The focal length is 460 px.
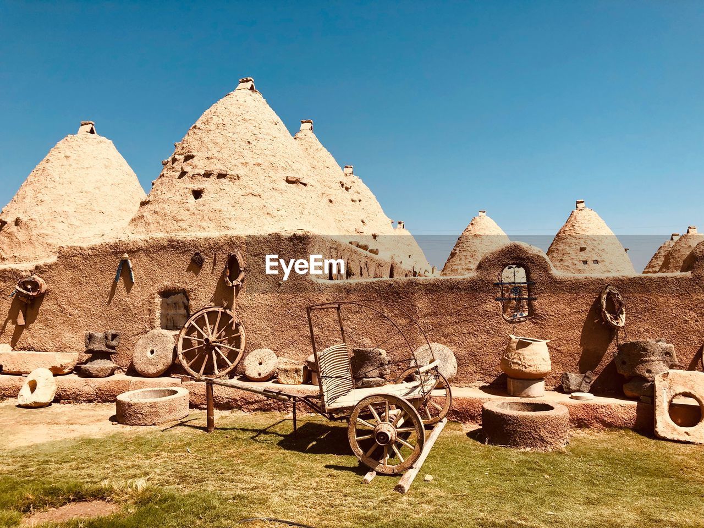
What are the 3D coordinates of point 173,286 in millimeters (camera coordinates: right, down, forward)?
(-3809, 475, 9844)

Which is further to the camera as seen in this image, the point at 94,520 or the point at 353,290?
the point at 353,290

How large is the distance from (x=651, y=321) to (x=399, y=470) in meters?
5.12

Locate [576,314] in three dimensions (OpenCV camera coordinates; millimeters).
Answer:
(3791, 851, 7801)

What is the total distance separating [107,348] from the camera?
32.5 ft

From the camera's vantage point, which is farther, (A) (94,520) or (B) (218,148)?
(B) (218,148)

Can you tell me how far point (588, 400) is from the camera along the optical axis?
6.89m

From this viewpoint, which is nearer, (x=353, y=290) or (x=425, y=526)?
(x=425, y=526)

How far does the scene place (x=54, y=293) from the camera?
1076cm

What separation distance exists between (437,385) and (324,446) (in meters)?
2.45

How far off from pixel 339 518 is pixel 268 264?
5760mm

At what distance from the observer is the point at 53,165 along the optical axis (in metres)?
15.2

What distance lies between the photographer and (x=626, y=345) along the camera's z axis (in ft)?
23.8

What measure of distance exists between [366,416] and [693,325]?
17.8ft

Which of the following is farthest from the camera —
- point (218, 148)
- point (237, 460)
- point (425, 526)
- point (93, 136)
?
point (93, 136)

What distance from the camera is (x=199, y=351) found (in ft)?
31.4

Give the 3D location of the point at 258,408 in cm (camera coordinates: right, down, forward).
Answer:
(-171, 265, 843)

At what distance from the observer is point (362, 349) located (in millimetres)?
7965

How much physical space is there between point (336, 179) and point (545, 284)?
1262 centimetres

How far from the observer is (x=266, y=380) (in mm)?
8781

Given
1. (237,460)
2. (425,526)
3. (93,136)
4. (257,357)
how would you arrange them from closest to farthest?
(425,526), (237,460), (257,357), (93,136)

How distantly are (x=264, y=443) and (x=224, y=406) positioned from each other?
230 centimetres

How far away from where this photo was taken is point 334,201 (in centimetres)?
1842
